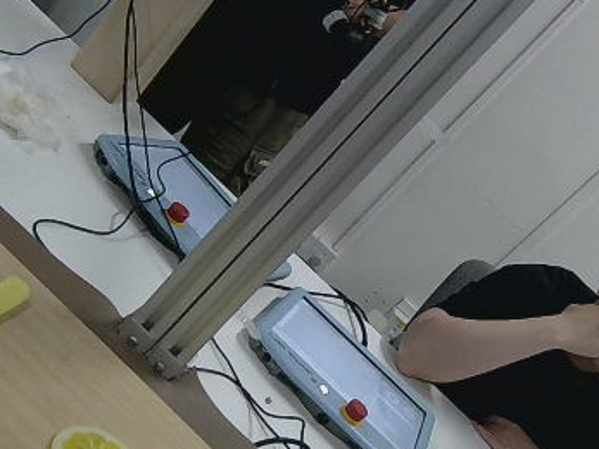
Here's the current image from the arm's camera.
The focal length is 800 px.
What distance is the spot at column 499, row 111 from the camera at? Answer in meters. 2.444 m
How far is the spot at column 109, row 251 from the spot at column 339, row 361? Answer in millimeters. 360 mm
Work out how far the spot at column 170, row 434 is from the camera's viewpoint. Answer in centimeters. 61.9 cm
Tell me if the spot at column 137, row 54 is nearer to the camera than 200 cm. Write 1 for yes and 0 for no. 1
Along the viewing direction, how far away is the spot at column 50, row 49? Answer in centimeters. 132.2 cm
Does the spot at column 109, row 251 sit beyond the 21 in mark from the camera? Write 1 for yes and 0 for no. 1
